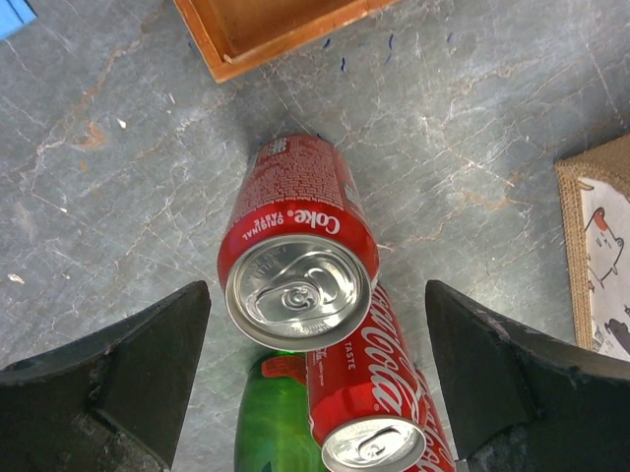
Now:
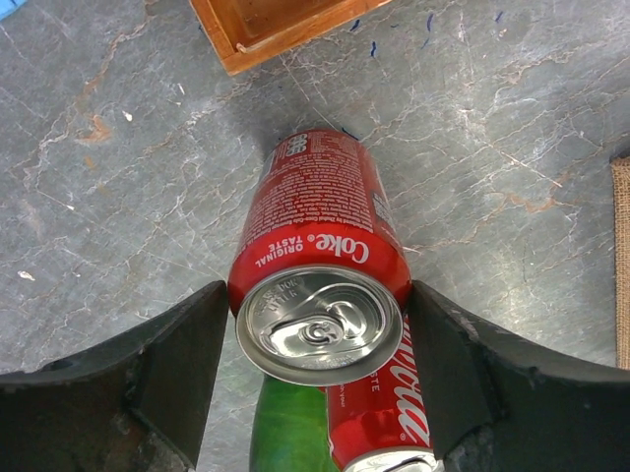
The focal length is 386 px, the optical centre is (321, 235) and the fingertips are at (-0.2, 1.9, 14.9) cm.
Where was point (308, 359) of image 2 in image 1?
[289, 325]
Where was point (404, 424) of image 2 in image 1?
[377, 396]
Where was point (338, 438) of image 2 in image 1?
[318, 415]
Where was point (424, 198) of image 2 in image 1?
[393, 197]
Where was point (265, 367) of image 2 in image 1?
[251, 335]
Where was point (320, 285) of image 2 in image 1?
[299, 253]
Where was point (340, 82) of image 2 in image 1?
[314, 92]
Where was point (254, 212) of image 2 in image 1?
[240, 200]
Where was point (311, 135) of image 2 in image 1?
[290, 138]
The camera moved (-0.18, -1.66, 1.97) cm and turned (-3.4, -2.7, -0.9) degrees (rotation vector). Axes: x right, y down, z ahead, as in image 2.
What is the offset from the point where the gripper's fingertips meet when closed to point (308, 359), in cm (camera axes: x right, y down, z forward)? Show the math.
In image 1: (289, 325)
Lens distortion: small
Corrected for the turn = (289, 325) rotated by (3.4, 2.7, 0.9) degrees = (306, 301)
Parallax in y = 301 - 359 = -58 px
Pixels from centre = 301 - 235 = 66 px
Depth = (focal length * move down - pixels from centre * move ahead) / parallax = (386 * (-1.66) - 66 * 1.97) / (-58) = (-640.76 - 130.02) / (-58) = -770.78 / (-58) = 13.3 cm
Right of the camera = (x - centre x) * depth / focal length = (308 - 321) * 13.3 / 386 = -0.4 cm
Down from the camera = (y - centre y) * depth / focal length = (359 - 235) * 13.3 / 386 = 4.3 cm
From the fingertips = (right, down, depth) - fingertips = (-0.4, 4.3, 13.3) - (-0.2, 1.9, 14.9) = (-0.2, 2.4, -1.6) cm
If I closed now, would that point be between the fingertips? maybe
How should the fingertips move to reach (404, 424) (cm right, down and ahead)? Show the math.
In image 1: (377, 396)
Lens distortion: small
Corrected for the turn = (377, 396) rotated by (3.4, 2.7, 0.9) degrees = (392, 372)
Parallax in y = 372 - 424 = -52 px
Pixels from centre = 372 - 235 = 137 px
Depth = (focal length * move down - pixels from centre * move ahead) / parallax = (386 * (-1.66) - 137 * 1.97) / (-52) = (-640.76 - 269.89) / (-52) = -910.65 / (-52) = 17.5 cm
Right of the camera = (x - centre x) * depth / focal length = (404 - 321) * 17.5 / 386 = 3.8 cm
Down from the camera = (y - centre y) * depth / focal length = (424 - 235) * 17.5 / 386 = 8.6 cm
From the fingertips = (right, down, depth) - fingertips = (3.8, 8.6, 17.5) - (-0.2, 1.9, 14.9) = (4.0, 6.7, 2.6) cm
If I closed now, would that point be between the fingertips? no
